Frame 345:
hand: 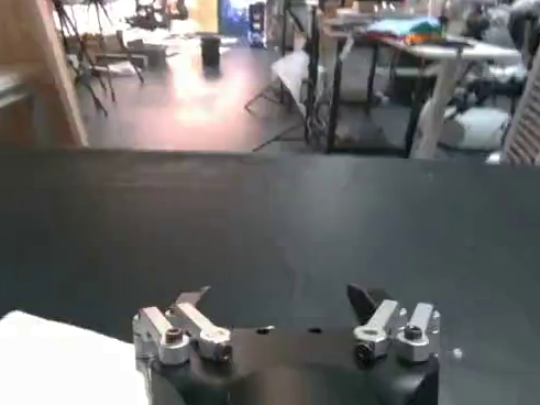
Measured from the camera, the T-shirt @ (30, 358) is 23cm away.
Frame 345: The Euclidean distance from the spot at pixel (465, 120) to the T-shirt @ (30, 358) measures 290cm.
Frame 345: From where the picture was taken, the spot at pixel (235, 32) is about 632cm away.
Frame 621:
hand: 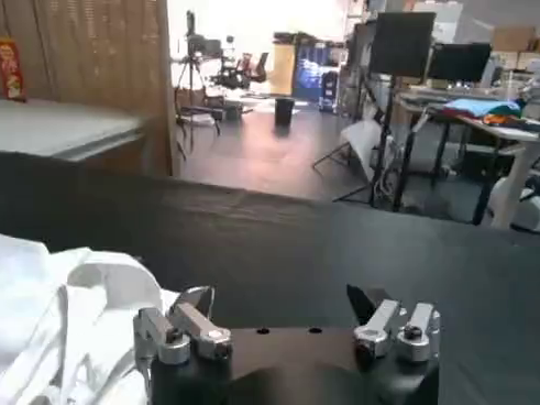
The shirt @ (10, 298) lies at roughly 30cm from the camera.
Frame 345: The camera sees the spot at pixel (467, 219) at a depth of 39cm.
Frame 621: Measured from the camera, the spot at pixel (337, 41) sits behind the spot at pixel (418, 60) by 453cm.
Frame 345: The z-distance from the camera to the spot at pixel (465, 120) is 258cm.
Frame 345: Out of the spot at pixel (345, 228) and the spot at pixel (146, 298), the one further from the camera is the spot at pixel (345, 228).
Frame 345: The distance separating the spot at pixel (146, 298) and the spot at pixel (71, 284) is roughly 7cm.
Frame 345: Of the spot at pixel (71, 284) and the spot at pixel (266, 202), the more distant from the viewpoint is the spot at pixel (266, 202).
